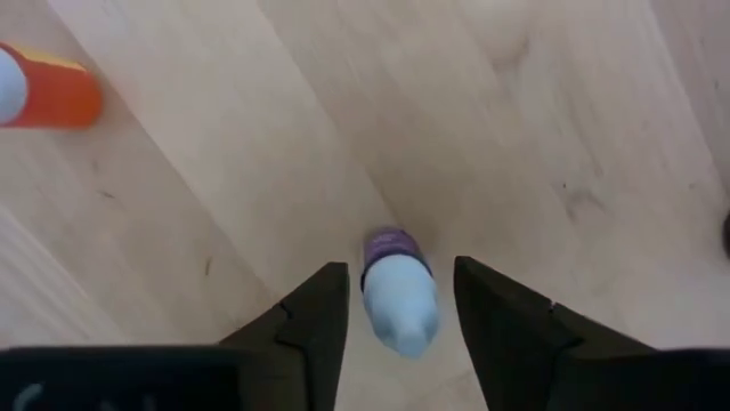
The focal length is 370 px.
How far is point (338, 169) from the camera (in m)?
0.12
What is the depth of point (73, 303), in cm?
11.8
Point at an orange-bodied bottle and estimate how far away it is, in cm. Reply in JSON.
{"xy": [49, 87], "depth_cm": 8.7}
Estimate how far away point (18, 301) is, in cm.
11.7
